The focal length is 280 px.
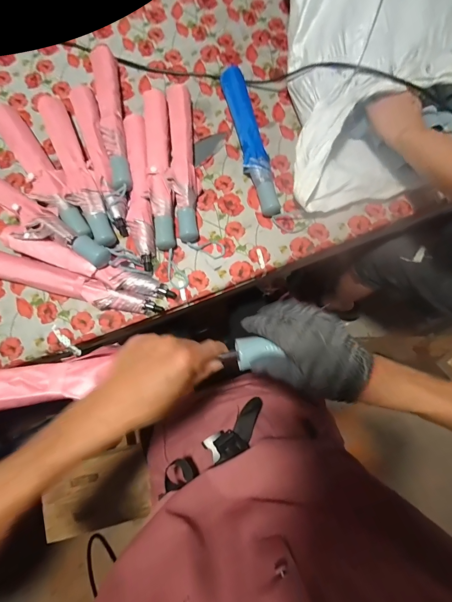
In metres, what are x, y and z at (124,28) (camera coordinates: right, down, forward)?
(-0.248, -0.665, 0.693)

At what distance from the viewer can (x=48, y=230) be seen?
0.53m

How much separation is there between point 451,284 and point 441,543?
562mm

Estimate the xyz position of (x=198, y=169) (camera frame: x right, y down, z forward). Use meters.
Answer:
(-0.060, -0.285, 0.615)

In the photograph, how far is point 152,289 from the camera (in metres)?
0.54

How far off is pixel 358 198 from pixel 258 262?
246 mm

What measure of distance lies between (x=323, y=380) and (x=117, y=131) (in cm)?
60.2

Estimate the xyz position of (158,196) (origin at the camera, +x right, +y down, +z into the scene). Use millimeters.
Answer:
(-133, -205, 559)

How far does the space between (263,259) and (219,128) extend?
0.32 m

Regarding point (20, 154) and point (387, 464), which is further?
point (387, 464)

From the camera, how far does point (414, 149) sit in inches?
19.10

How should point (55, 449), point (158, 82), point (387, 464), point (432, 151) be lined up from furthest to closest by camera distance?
point (387, 464)
point (158, 82)
point (432, 151)
point (55, 449)

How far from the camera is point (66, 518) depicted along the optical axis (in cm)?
60.9

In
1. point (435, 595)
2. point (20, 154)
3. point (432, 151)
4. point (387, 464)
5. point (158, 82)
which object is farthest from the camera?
point (387, 464)

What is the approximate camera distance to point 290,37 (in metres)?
0.61

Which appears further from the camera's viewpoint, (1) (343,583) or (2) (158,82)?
(2) (158,82)

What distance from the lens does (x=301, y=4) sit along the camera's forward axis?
57.7cm

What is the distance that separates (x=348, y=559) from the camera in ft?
0.73

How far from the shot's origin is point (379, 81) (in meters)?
0.54

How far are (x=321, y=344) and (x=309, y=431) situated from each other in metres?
0.19

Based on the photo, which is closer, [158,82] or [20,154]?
[20,154]

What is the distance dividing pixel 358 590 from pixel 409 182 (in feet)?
2.18

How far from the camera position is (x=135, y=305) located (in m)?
0.53
